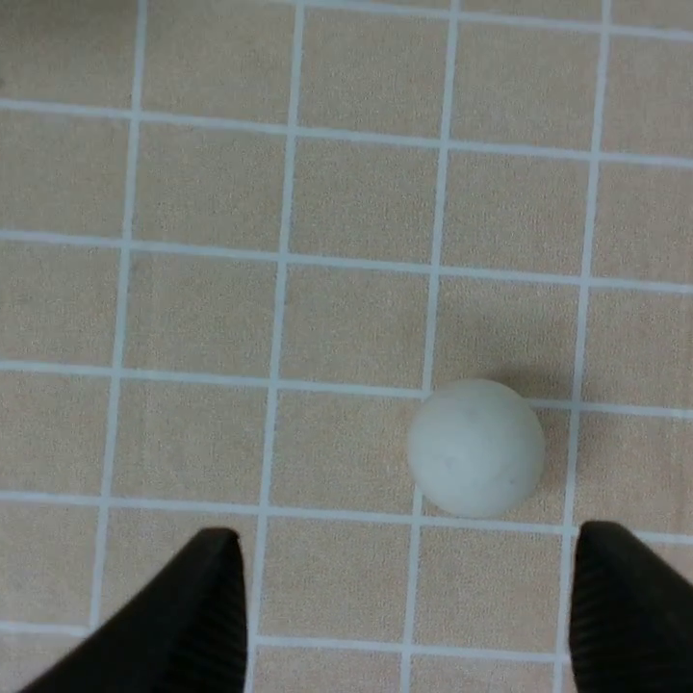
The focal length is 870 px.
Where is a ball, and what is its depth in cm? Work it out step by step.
Location: (475, 446)
Edges: (476, 379), (476, 517)
Size in the image = 517 - 379 = 138 px
True size ≈ 3.9 cm
Depth = focal length · true size / size in the image = 870 · 3.9 / 138 = 24.6 cm
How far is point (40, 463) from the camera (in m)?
0.271
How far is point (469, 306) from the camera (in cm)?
28.0
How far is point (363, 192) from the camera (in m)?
0.278
